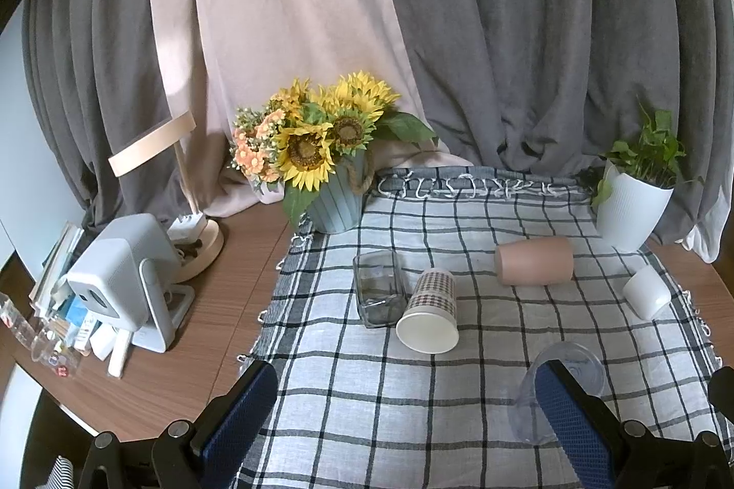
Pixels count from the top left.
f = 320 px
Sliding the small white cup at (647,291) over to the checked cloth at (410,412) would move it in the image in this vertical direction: down.
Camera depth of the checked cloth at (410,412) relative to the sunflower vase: closer.
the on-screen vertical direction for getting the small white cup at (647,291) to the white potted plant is up
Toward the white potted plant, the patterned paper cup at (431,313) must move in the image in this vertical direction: up.
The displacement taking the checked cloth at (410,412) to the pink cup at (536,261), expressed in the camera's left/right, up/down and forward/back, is 17.7 cm right, 17.2 cm up and 8.7 cm forward.
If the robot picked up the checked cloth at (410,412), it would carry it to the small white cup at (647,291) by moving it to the right in the frame.
